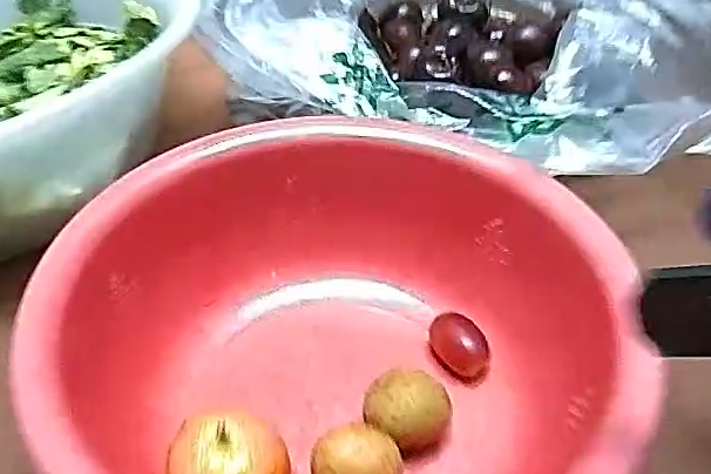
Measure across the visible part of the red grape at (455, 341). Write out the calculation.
Actual size ≈ 2.8 cm
Opposite edges: (436, 318), (485, 378)
Apparent size = √((485 − 436)² + (378 − 318)²) = 77 px
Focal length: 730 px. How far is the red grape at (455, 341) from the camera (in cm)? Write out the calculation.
Distance from the camera = focal length × actual size / apparent size = 730 × 2.8 / 77 = 26.5 cm
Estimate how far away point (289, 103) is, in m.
0.314
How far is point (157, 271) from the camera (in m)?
0.257
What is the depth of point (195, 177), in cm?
26.2
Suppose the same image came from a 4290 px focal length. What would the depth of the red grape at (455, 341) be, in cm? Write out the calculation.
Distance from the camera = focal length × actual size / apparent size = 4290 × 2.8 / 77 = 156.0 cm
